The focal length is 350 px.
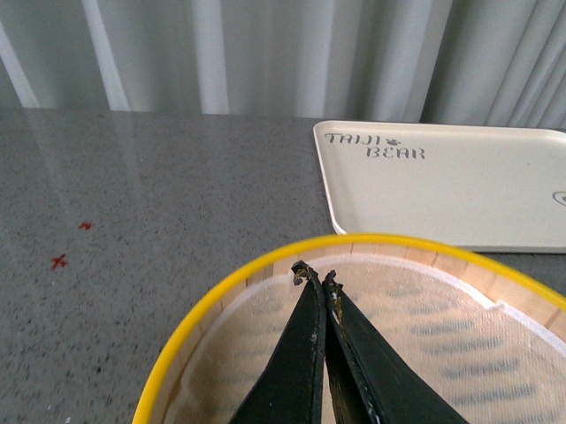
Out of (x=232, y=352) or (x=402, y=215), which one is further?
(x=402, y=215)

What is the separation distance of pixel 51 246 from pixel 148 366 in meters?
0.15

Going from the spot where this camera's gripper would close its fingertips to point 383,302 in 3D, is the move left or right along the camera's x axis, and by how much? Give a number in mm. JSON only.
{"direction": "right", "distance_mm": 52}

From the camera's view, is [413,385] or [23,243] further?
[23,243]

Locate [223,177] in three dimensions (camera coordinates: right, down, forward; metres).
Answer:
(-0.067, -0.045, 0.401)

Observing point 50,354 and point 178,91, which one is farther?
point 178,91

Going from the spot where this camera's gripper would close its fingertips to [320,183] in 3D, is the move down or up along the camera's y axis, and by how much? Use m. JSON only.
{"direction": "up", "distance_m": 0.060}

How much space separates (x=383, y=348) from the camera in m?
0.07

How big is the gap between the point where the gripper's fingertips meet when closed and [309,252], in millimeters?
104

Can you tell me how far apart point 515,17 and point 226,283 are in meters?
0.53

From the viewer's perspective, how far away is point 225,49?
1.611 feet

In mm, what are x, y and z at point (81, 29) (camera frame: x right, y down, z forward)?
(-283, -264, 491)

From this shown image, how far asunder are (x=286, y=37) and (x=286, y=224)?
31.7 cm

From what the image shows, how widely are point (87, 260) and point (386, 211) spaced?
0.27 m

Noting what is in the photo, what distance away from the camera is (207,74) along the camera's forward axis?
1.709ft

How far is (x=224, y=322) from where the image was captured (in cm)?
18.0

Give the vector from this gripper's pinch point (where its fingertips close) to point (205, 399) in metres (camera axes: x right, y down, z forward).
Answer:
(-0.044, 0.062, 0.059)

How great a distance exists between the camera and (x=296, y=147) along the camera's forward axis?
479 millimetres

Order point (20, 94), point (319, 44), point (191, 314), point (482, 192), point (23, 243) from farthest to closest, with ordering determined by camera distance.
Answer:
point (20, 94) > point (319, 44) > point (482, 192) > point (23, 243) > point (191, 314)

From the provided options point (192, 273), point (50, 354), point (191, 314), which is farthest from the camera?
point (192, 273)

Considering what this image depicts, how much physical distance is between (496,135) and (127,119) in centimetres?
56.7

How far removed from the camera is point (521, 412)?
0.550 feet

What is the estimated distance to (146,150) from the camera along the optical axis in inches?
17.84

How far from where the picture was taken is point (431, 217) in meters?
0.35

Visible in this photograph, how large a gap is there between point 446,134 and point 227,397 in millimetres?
506

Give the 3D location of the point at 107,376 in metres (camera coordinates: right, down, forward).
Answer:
(-0.101, 0.092, 0.201)

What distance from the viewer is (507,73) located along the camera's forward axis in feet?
1.68
